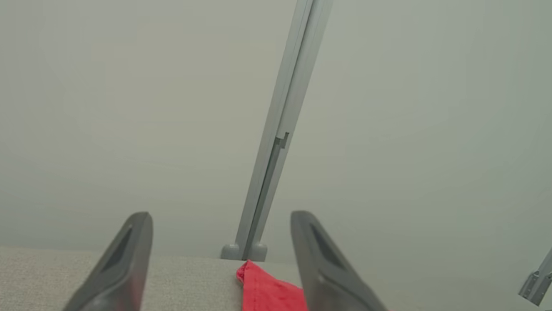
Which is nearest the camera out of point (x=203, y=119) and point (x=533, y=75)?
=> Point (x=203, y=119)
i need the depth for point (x=538, y=77)
=> 93.8cm
Could you check if point (x=546, y=166) is closer to the camera than 60cm?
=> Nope
Along the viewing direction, how far away is point (x=504, y=308)?
=> 56.9cm
distance camera point (x=390, y=94)
=> 80.4cm
Q: distance between point (x=538, y=77) and point (x=546, y=166)?
=> 26.5cm
Could you tell me how far apart point (x=203, y=119) and point (x=533, y=75) really are?
=> 80.3cm
Find out if point (x=278, y=6) is farther than 40cm from the camera
=> Yep
